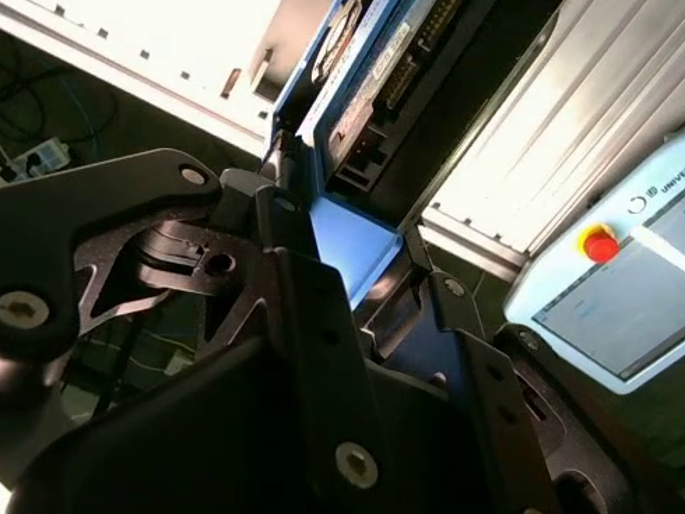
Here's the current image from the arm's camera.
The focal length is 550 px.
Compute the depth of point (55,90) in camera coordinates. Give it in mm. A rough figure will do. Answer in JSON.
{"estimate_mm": 1310}
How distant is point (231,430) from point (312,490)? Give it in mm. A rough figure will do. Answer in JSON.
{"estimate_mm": 14}
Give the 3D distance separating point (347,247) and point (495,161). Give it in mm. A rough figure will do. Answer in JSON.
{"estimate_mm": 456}
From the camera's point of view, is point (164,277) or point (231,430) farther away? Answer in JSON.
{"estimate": "point (164,277)"}
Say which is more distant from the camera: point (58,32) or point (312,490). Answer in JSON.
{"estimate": "point (58,32)"}
